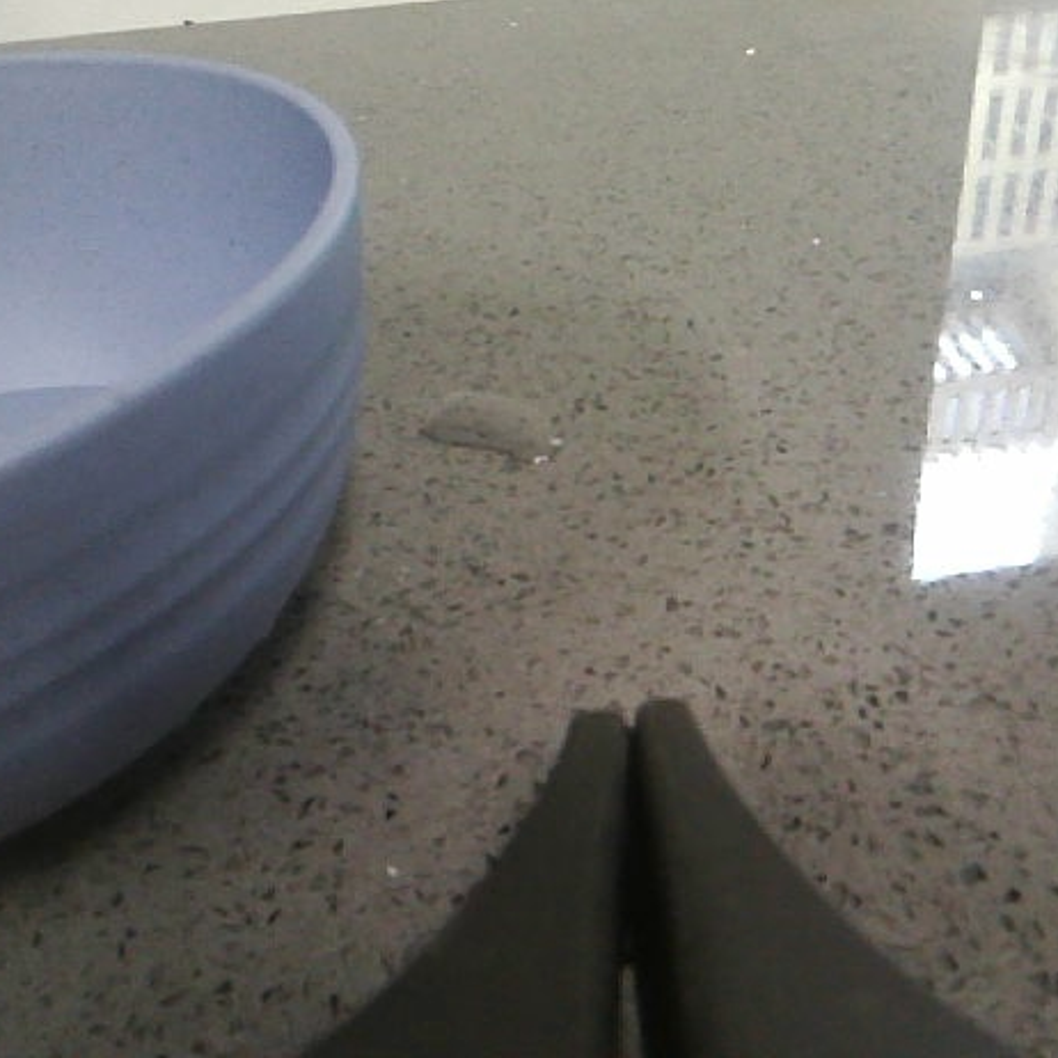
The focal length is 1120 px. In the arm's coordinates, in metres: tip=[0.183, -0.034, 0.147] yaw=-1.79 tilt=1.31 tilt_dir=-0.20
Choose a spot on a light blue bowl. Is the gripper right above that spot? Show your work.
Light blue bowl: pixel (106, 417)
Spot straight below the gripper: (666, 957)
Offset right in the picture ≈ -0.047 m
Offset up in the picture ≈ 0.014 m
Picture right, in the arm's axes = (cos(yaw), sin(yaw)) = (cos(-1.79), sin(-1.79)) = (-0.217, -0.976)
Picture up, in the arm's axes = (-sin(yaw), cos(yaw)) = (0.976, -0.217)
Move = offset right × picture right + offset up × picture up = -0.047 × (-0.217, -0.976) + 0.014 × (0.976, -0.217) = (0.024, 0.043) m
New position = tip + move = (0.183, -0.034) + (0.024, 0.043) = (0.207, 0.009) m
Distance to move = √(0.024² + 0.043²) = 0.049 m
Lined up (within 0.02 m)? 0.049 ≥ 0.02, so no
